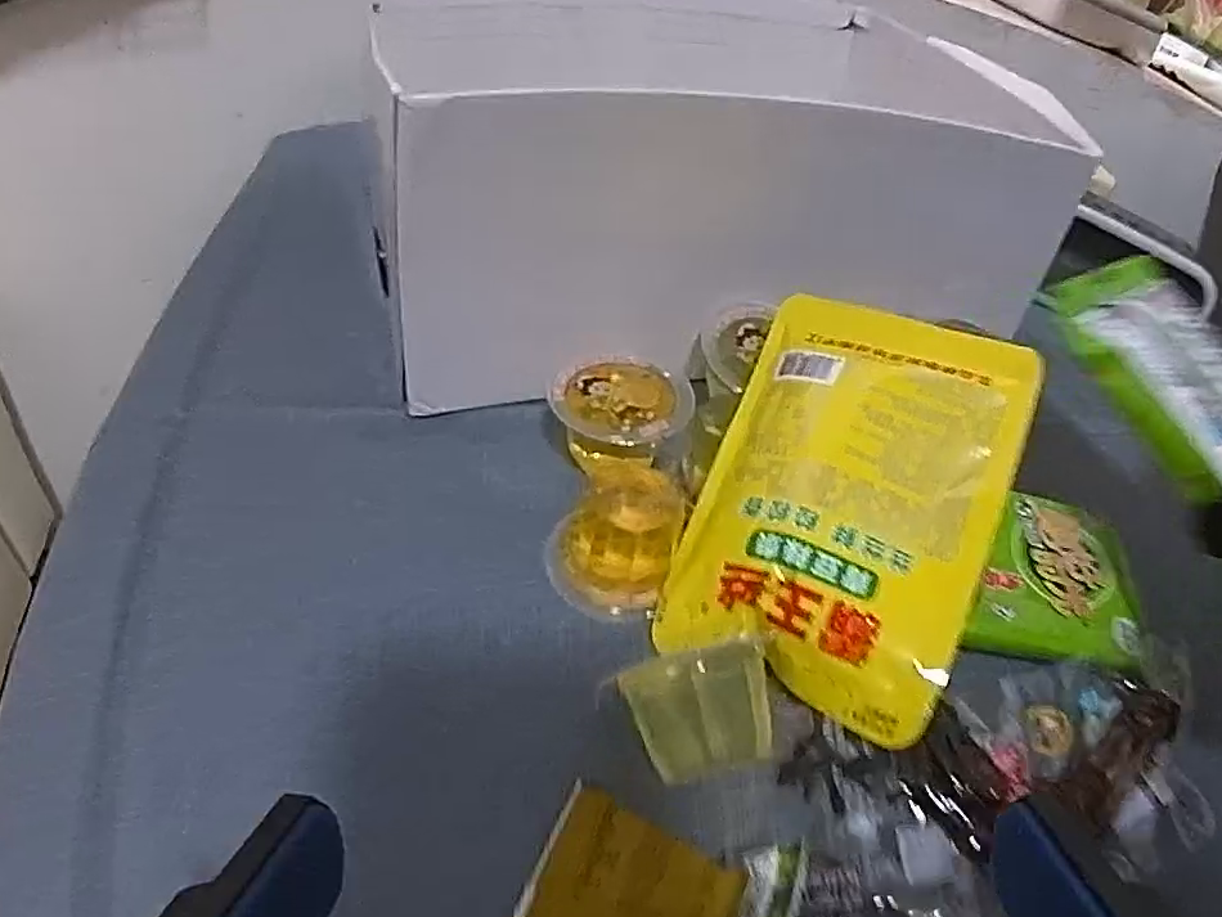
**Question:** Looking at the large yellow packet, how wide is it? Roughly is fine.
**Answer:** roughly 0.08 m

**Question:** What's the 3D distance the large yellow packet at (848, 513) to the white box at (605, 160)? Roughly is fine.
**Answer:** roughly 0.13 m

